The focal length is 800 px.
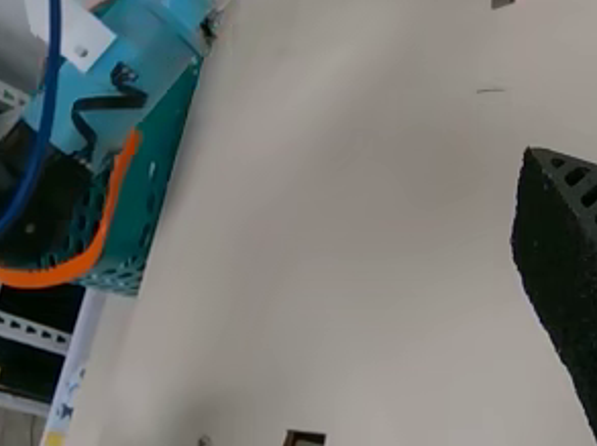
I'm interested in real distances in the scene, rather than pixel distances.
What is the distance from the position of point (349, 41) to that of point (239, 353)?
0.913ft

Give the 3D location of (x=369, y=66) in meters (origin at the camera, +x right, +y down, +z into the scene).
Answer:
(0.059, -0.129, 0.656)

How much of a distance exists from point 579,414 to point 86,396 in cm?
72.8

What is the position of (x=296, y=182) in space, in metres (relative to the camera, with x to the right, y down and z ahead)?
(-0.002, -0.034, 0.667)

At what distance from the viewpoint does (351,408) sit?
54.0 cm

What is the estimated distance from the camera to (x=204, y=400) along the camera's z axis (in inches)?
25.57

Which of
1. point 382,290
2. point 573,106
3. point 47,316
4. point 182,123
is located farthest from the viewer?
point 47,316

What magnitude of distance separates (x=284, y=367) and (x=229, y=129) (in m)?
0.27

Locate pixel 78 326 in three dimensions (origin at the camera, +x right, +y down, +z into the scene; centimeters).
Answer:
(-36.3, 17.1, 132.9)

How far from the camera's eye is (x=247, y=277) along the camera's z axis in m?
0.67

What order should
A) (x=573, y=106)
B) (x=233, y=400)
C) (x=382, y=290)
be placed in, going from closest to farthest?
1. (x=573, y=106)
2. (x=382, y=290)
3. (x=233, y=400)

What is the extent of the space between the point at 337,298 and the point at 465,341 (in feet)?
0.39

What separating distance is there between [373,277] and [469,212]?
8.5 cm

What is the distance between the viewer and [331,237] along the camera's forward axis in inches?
24.16

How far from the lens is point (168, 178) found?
0.81 meters

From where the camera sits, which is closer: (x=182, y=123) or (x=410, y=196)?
(x=410, y=196)

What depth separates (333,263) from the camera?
0.60 metres

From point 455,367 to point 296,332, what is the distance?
147mm

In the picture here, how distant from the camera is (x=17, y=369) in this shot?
5.053ft

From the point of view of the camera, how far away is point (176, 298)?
728 mm

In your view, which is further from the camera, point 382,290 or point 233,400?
point 233,400

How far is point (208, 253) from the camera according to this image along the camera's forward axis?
0.72 meters

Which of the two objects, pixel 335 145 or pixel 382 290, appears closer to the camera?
pixel 382 290
